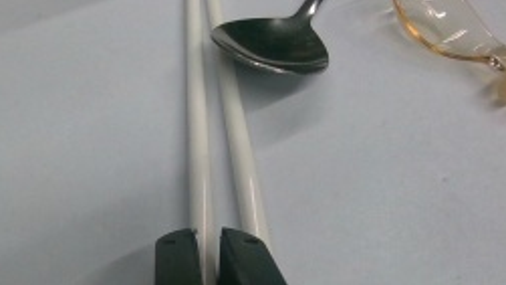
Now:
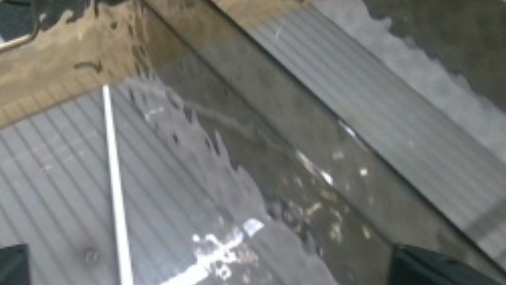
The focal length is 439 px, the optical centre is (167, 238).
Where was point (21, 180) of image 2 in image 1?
out of view
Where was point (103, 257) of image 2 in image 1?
out of view
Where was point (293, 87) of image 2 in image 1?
out of view
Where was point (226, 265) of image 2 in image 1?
out of view
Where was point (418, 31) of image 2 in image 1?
out of view
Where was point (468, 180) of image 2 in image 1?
out of view
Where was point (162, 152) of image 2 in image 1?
out of view
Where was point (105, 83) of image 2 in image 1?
out of view
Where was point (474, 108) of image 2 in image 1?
out of view
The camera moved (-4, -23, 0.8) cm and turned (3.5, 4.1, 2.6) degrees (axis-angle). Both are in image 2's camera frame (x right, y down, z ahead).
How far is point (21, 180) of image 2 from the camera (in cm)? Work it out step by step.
Match in image 1: out of view, so can't triangulate
Depth by eye ≈ 24.2 cm
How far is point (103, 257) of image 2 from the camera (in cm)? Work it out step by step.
Match in image 1: out of view, so can't triangulate
Depth by eye ≈ 22.5 cm
